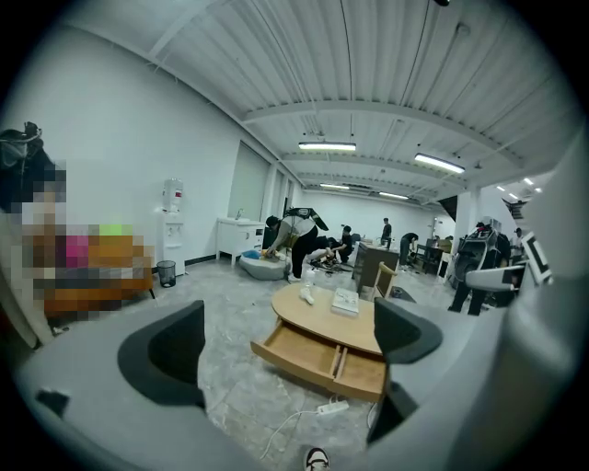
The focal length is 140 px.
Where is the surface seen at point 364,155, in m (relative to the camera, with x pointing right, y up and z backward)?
(1.824, 2.064, -3.056)

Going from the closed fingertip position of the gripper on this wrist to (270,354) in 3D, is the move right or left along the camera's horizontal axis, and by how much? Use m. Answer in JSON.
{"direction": "left", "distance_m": 0.113}

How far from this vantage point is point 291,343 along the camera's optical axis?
2.042 feet

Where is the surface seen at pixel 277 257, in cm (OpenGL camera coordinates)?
(-29.4, -39.6, -249.8)

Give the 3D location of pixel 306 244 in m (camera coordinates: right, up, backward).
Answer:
(0.212, -0.143, -2.219)

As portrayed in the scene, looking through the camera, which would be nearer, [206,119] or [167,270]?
[167,270]

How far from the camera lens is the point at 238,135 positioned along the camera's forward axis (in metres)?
2.38

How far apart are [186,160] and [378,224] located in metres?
5.88

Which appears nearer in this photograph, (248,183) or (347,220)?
(248,183)

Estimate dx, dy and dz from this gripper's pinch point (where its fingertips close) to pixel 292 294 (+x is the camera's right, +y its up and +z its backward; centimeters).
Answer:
(-1.8, -36.4, -82.0)

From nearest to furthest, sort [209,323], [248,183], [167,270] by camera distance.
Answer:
1. [209,323]
2. [167,270]
3. [248,183]

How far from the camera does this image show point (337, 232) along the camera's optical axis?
536.5 centimetres

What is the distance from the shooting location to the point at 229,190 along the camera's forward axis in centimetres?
255.9

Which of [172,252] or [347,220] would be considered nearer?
[172,252]

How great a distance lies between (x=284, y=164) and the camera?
4197mm

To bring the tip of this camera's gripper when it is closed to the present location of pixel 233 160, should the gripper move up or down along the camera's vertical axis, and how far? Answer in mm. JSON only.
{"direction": "up", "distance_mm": 1546}

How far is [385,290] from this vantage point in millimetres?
1238

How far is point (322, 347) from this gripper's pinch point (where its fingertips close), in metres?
0.74

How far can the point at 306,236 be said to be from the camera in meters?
2.18

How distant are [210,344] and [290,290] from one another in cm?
74.2

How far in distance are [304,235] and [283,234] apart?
0.32 metres

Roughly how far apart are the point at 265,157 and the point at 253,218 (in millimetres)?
1700

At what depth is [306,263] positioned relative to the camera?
319.9cm

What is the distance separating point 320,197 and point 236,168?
3.45m

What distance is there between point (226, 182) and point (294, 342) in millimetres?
2732

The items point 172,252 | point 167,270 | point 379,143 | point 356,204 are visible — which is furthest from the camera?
point 356,204

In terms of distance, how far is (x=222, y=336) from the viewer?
0.89m
